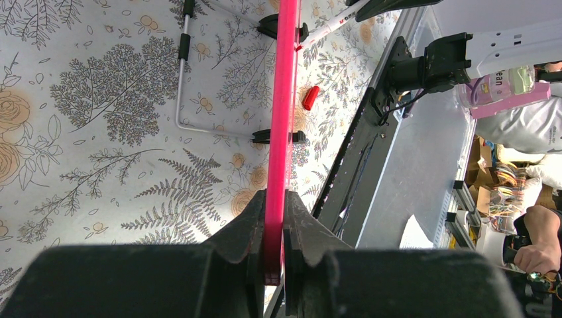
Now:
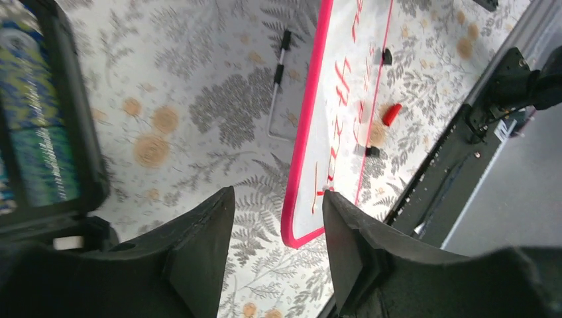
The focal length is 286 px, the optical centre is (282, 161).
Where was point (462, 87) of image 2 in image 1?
[367, 71]
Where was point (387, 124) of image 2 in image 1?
[307, 108]
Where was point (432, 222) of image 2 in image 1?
[353, 204]
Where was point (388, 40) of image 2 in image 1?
[301, 17]
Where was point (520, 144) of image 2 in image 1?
[410, 123]
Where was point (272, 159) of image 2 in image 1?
[185, 157]
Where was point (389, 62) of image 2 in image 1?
[304, 41]
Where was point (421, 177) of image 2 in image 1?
[341, 162]
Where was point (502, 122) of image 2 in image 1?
[397, 104]
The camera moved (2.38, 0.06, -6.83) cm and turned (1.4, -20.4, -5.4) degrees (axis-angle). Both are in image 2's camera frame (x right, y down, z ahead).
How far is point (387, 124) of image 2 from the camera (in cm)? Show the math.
Match in image 1: (307, 108)
Lens distortion: small
With the camera's turn undone = (307, 108) rotated by (-1.4, 20.4, 5.4) degrees = (423, 118)
Shift in x = 423 - 387 = 36 px
Pixels from centre = 423 - 282 = 141 px
Depth = (focal length * move right - pixels from centre * move ahead) / shift = (286 * 2.38 - 141 * (-6.83)) / 36 = (680.68 - (-963.03)) / 36 = 1643.71 / 36 = 45.7 cm
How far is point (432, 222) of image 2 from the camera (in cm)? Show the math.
Match in image 1: (353, 204)
Lens distortion: small
With the camera's turn undone = (353, 204) rotated by (-1.4, 20.4, 5.4) degrees = (472, 232)
Shift in x = 472 - 432 = 40 px
Pixels from centre = 472 - 282 = 190 px
Depth = (focal length * move right - pixels from centre * move ahead) / shift = (286 * 2.38 - 190 * (-6.83)) / 40 = (680.68 - (-1297.7)) / 40 = 1978.38 / 40 = 49.5 cm
